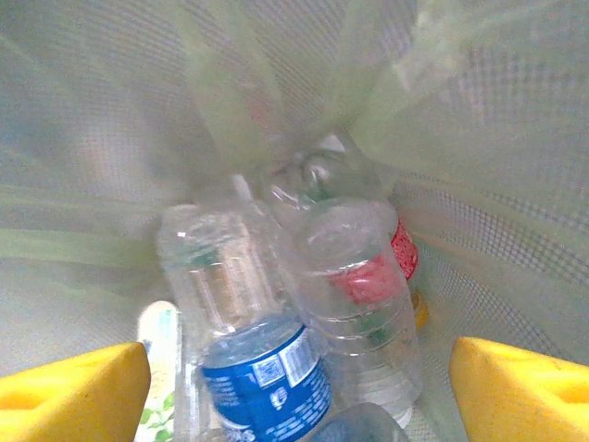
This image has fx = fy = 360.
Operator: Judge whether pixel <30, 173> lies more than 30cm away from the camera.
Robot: No
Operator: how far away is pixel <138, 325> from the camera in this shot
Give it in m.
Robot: Approximately 0.224m
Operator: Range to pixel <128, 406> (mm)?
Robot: Approximately 84mm
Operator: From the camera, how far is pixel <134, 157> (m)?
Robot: Approximately 0.183m
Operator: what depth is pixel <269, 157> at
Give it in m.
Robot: Approximately 0.204m
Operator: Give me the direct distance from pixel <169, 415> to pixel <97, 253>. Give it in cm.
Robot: Approximately 10.4cm
